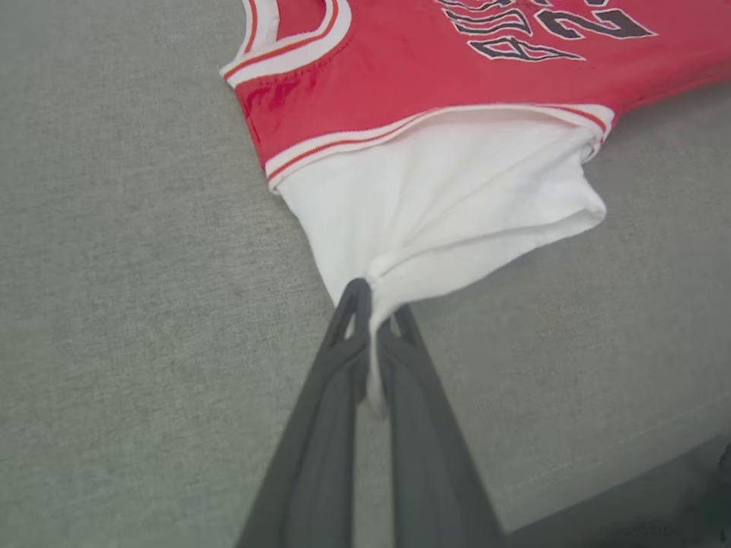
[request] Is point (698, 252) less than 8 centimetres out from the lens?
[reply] no
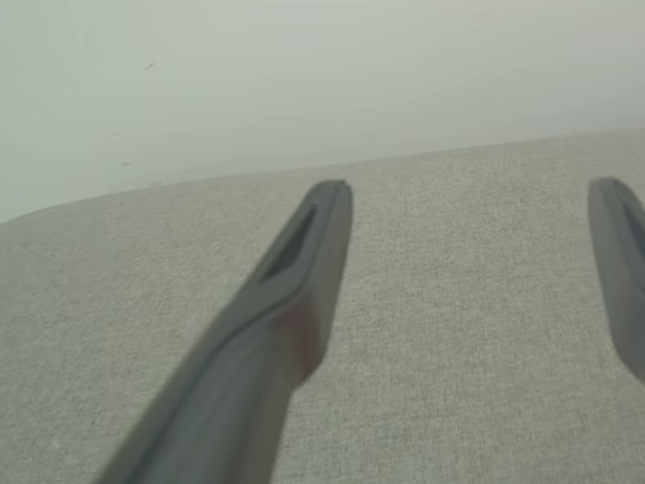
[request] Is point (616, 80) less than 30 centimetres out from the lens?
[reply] no
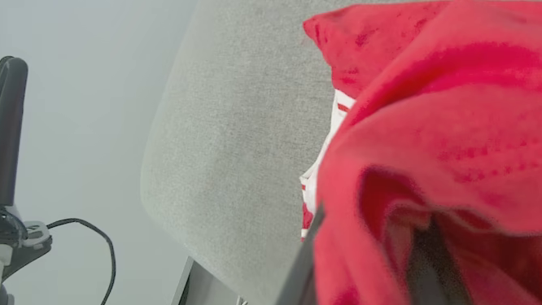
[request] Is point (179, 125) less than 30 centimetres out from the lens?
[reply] no
